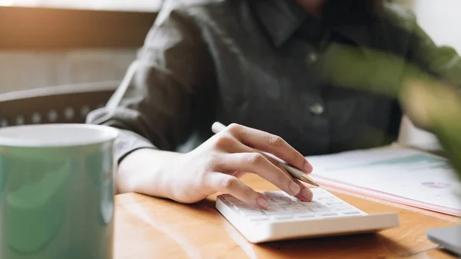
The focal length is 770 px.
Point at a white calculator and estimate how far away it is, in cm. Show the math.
Position in the image: (300, 217)
Opposite edges: (220, 213), (397, 220)
Apparent size = √((397 - 220)² + (220 - 213)²) = 177 px
Physical size ≈ 15.8 cm
Depth = focal length · physical size / apparent size = 770 · 15.8 / 177 = 68.7 cm
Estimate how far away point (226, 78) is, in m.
1.122
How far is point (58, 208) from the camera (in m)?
0.555
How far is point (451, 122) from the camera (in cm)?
49.3
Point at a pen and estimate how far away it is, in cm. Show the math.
Position in the image: (283, 163)
Opposite edges: (213, 124), (319, 186)
Apparent size = √((319 - 213)² + (186 - 124)²) = 123 px
Physical size ≈ 12.1 cm
Depth = focal length · physical size / apparent size = 770 · 12.1 / 123 = 75.7 cm
